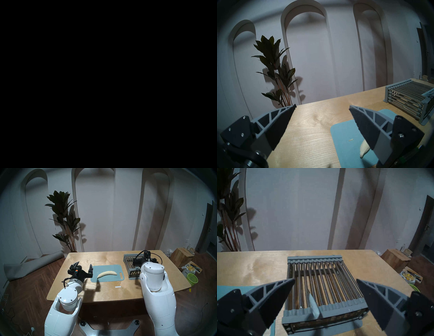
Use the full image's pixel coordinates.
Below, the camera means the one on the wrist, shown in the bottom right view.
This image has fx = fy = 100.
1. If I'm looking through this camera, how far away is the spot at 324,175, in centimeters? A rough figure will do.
113cm or so.
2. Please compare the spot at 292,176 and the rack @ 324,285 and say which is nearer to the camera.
The closer one is the rack @ 324,285.
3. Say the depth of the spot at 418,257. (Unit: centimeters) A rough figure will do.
Somewhere near 267cm.
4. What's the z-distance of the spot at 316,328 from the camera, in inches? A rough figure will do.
The spot at 316,328 sits about 9in away.
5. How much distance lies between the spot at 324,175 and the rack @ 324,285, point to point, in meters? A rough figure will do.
~1.39m
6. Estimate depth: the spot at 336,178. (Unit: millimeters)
Its depth is about 1178mm.
